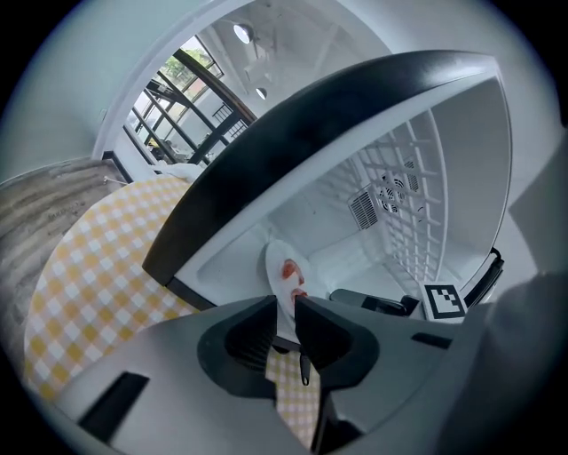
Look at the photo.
Q1. What's the depth of the point at <319, 241> in this frame?
A1. 12.2 in

Q2. How far does the camera sit from the point at <169, 274>?
A2. 2.5 in

Q3. Can you tell how far the point at <380, 252> is from the camera?
A3. 13.4 in

Q4. How much extra depth does the point at <356, 204> have over the point at <376, 162>?
A4. 3.9 in

Q5. At what distance from the camera does the point at <312, 199> appear?
A5. 10.4 in

Q6. Distance of the point at <258, 262> from the lens?
A6. 5.3 in

